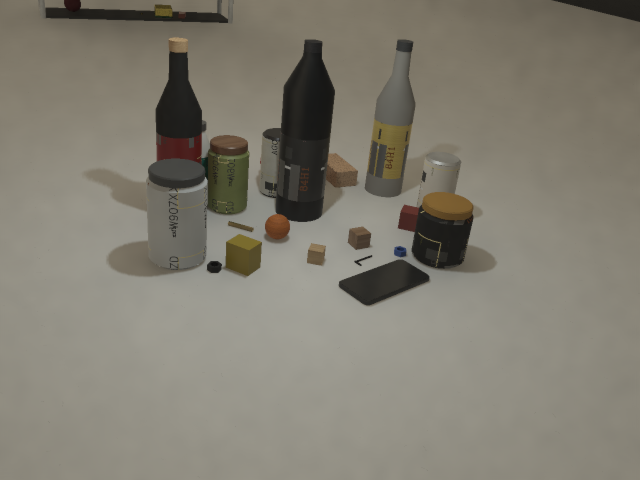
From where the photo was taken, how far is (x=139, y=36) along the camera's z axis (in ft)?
7.97

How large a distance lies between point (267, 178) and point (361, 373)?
533mm

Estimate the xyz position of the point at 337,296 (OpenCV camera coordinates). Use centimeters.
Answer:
(2.6, 8.4, 96.0)

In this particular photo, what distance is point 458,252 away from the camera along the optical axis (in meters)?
1.05

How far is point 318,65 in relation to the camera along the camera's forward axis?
1.06 metres

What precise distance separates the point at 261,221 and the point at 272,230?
3.34 inches

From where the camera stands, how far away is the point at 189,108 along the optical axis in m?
1.05

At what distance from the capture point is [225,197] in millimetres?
1145

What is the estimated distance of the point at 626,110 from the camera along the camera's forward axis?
2128 mm

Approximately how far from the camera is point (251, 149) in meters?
1.47

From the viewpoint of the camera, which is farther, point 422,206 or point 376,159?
point 376,159

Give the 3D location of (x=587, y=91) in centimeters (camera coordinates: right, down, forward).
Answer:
(96.2, -53.4, 232.1)

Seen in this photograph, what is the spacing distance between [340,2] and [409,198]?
2.78 meters

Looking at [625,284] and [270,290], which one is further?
[625,284]

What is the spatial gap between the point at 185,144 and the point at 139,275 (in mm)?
241

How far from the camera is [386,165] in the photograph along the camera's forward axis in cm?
127.3

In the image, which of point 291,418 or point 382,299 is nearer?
point 291,418

